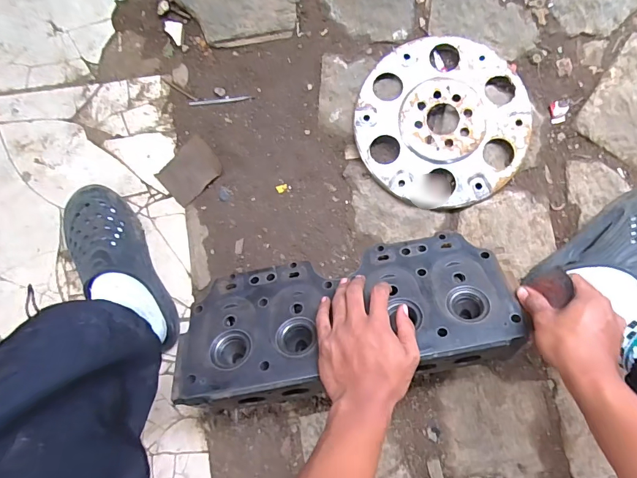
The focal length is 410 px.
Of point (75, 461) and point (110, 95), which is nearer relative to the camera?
point (75, 461)

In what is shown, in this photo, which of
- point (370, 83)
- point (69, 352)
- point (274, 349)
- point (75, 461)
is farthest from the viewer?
point (370, 83)

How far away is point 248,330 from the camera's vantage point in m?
0.52

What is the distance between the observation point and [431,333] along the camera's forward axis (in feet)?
1.56

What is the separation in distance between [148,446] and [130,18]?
69.0 cm

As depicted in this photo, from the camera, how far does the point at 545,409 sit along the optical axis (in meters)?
0.61

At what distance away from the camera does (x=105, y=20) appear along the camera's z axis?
69.4 cm

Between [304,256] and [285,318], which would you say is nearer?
[285,318]

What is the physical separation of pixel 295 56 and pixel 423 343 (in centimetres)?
48.6

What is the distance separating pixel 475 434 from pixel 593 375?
31.3 centimetres

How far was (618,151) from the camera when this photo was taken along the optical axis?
2.025ft

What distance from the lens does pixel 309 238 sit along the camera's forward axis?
0.65 meters

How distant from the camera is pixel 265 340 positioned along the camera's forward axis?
1.666ft

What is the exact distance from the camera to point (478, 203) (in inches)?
24.52

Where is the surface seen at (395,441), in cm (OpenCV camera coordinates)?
(12.0, 31.4, 63.1)

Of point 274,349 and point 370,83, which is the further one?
point 370,83

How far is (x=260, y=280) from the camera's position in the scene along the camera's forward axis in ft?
1.87

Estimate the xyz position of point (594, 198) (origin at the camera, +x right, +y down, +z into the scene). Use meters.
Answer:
(0.428, -0.062, 0.618)

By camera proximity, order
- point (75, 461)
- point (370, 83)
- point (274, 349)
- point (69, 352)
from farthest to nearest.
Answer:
point (370, 83) > point (274, 349) > point (69, 352) > point (75, 461)

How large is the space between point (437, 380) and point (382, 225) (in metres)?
0.26

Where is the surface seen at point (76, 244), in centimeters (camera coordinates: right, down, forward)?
(-35.9, 0.9, 62.9)

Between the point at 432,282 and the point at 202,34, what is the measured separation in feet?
1.75

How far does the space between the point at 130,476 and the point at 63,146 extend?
1.767 feet
